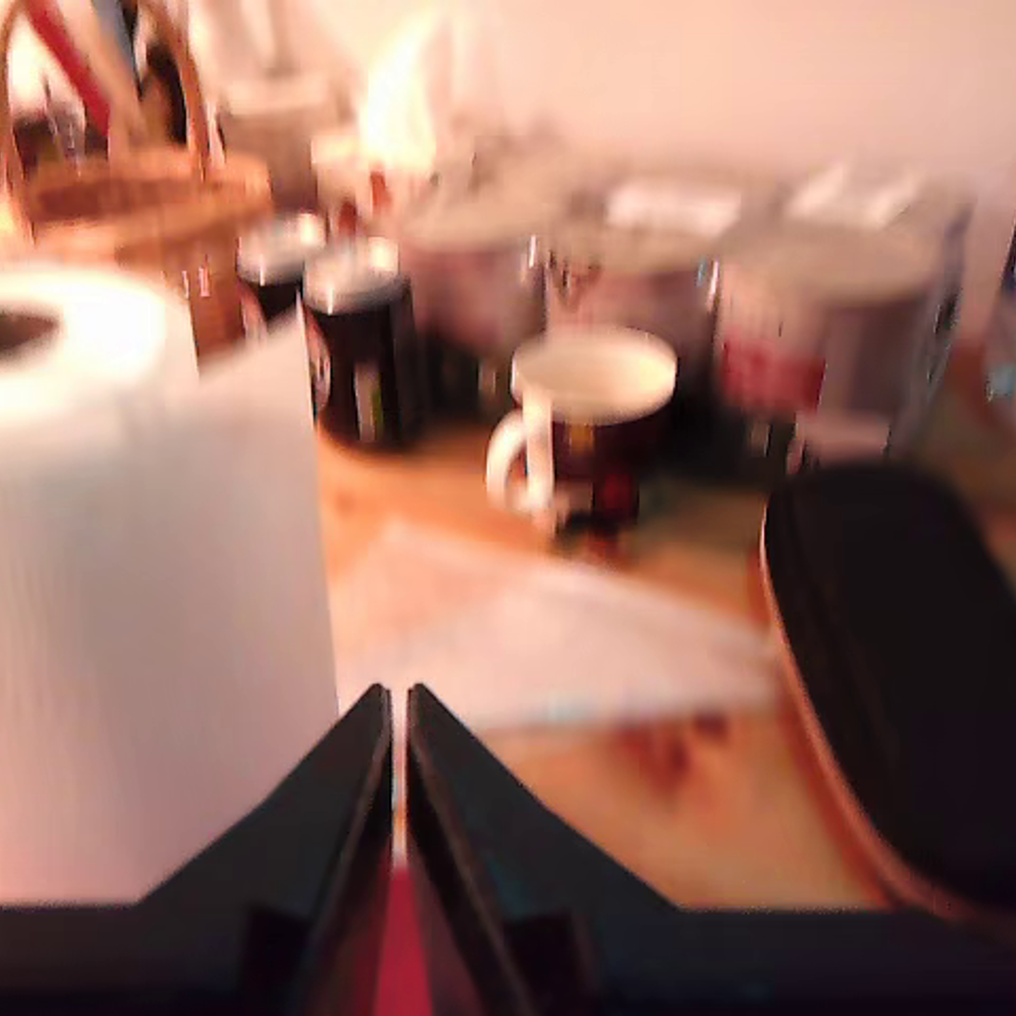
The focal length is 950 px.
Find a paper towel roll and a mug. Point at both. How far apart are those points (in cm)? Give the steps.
Paper towel roll: pixel (68, 523), depth ≈ 20.4 cm
Mug: pixel (591, 390), depth ≈ 52.6 cm
Difference in the image plane ≈ 19.4 cm
Depth difference = 52.6 - 20.4 = 32.2 cm
Distance = sqrt(difference in the image plane^2 + depth difference^2) = sqrt(19.4^2 + 32.2^2) = 37.6 cm
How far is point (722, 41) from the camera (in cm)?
62.0
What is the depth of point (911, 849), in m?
0.310
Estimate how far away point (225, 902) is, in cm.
7.8
